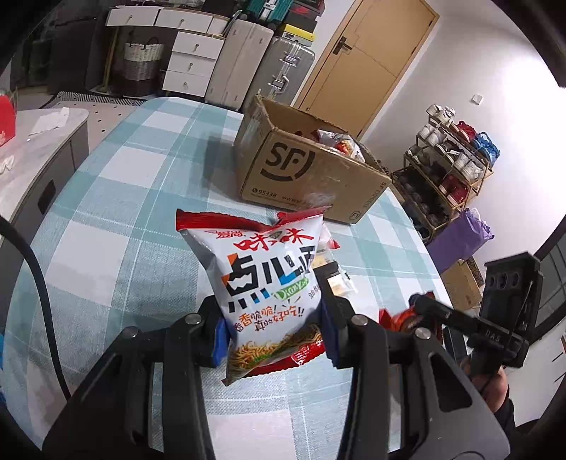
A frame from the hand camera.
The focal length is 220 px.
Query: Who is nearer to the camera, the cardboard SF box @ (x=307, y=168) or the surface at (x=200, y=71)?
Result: cardboard SF box @ (x=307, y=168)
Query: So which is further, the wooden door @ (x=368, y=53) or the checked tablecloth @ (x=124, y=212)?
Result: wooden door
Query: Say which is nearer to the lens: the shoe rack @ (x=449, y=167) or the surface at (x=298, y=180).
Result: surface at (x=298, y=180)
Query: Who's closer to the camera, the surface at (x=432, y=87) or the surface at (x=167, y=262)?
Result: surface at (x=167, y=262)
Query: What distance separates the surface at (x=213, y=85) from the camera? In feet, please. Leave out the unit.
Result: 5
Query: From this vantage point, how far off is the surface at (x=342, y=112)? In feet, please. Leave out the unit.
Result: 9
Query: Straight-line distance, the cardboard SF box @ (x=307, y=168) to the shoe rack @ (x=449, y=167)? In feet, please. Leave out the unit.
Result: 7
